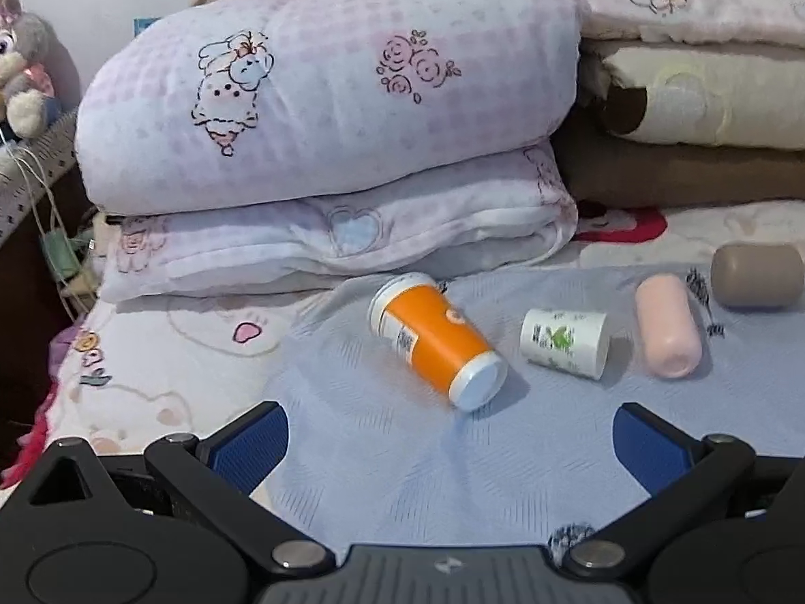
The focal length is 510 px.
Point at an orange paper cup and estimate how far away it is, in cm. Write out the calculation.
Pixel: (410, 311)
Endpoints: (382, 287), (496, 392)
Apparent span = sqrt((496 - 382)^2 + (392 - 287)^2) = 155 px
True span: about 15.2 cm
Depth = focal length * true span / apparent span = 510 * 15.2 / 155 = 50.0 cm
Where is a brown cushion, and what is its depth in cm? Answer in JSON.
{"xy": [618, 173], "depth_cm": 69.0}
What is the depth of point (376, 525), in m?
0.39
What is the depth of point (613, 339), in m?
0.53
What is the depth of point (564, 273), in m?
0.61
